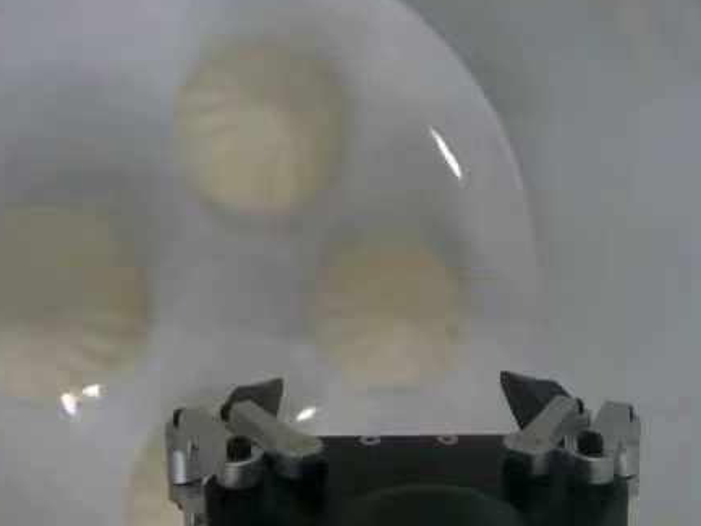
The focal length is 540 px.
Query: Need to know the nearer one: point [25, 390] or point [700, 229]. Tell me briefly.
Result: Point [25, 390] is nearer.
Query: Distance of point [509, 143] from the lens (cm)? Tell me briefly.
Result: Estimated at 28.8 cm.
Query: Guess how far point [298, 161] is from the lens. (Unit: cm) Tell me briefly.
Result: Its depth is about 26.2 cm.
